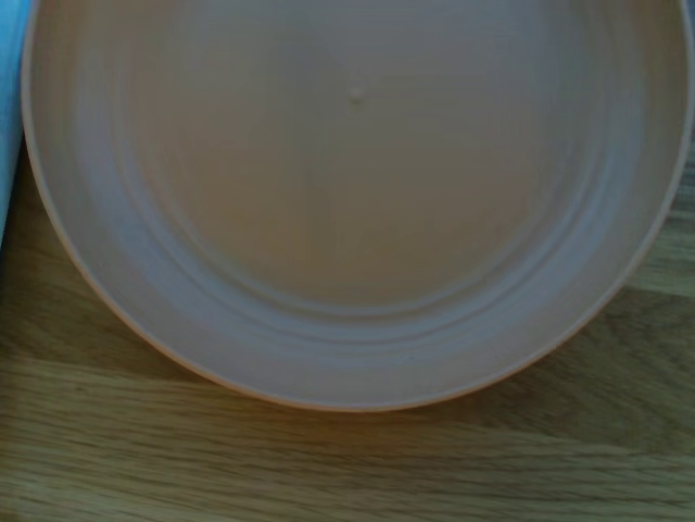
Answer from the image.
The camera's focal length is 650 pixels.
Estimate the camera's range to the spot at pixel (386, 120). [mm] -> 229
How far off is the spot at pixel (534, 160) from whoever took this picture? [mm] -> 227
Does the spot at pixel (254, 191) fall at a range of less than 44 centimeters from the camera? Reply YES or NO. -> YES
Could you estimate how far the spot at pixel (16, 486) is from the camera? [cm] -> 22.9
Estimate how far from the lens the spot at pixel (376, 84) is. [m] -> 0.229
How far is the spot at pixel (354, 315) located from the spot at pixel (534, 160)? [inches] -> 3.3
